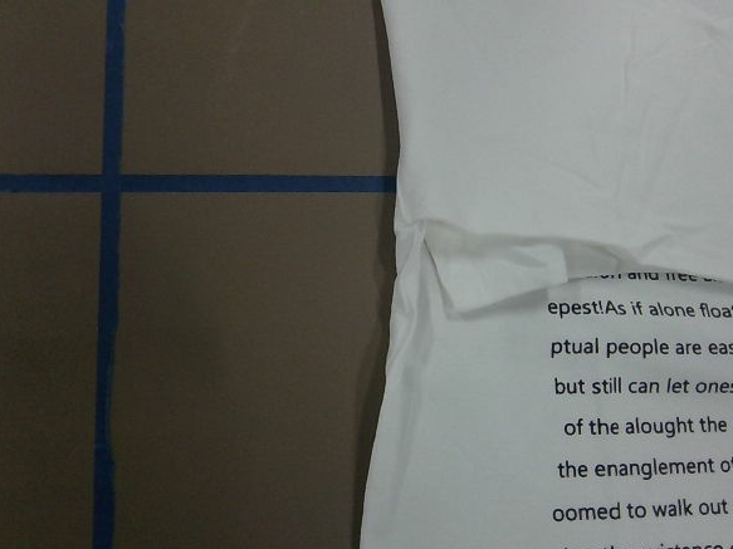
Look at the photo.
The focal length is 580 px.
In this picture, how far from the camera is the spot at pixel <238, 417>? Use centimeters.
=> approximately 30 centimetres
Of the spot at pixel <458, 122> and the spot at pixel <152, 358>, which lies nearer to the camera?
=> the spot at pixel <152, 358>
How far does the spot at pixel <391, 126> lie from the point of view of this shot? Use centimeters.
=> approximately 34 centimetres
